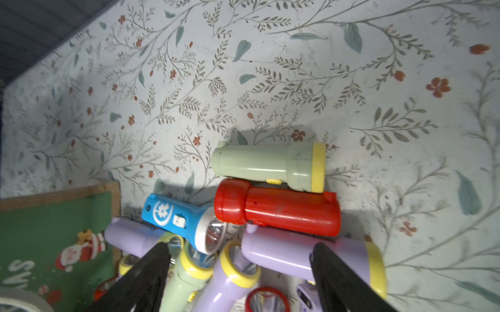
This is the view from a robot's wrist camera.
(1) To make the blue flashlight seen at (190,221)'s bounding box enclose the red flashlight seen at (301,211) as well, do you extend it on the left or right side?
A) left
B) right
Solution: B
(2) Which direction, left or right as seen by the camera, moves the red flashlight seen at (301,211) horizontally farther from the blue flashlight seen at (190,221)?
A) right
B) left
Solution: A
